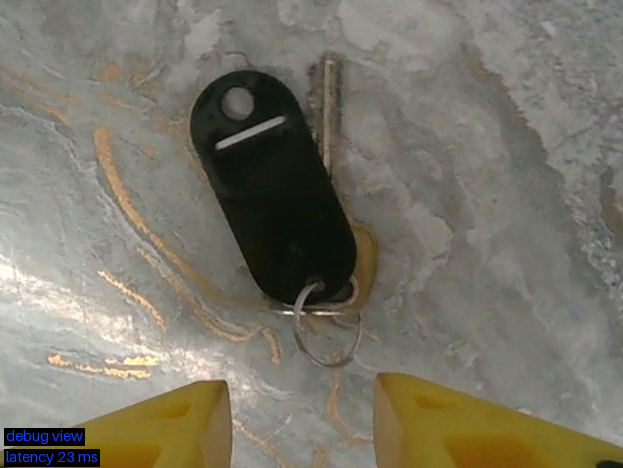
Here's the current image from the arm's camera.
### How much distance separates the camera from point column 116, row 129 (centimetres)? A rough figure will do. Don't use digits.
Eleven centimetres

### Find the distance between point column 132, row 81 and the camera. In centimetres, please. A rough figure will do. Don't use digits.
Eleven centimetres

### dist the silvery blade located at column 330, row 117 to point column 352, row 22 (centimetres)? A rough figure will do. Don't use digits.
Two centimetres

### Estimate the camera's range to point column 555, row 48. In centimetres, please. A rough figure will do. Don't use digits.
Eleven centimetres

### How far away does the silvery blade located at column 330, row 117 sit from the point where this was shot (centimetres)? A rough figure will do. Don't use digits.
Eleven centimetres

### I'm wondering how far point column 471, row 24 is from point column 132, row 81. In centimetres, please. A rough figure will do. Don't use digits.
Seven centimetres

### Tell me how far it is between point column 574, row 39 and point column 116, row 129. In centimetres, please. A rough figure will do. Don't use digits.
Nine centimetres

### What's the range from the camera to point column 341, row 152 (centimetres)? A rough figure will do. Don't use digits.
Eleven centimetres

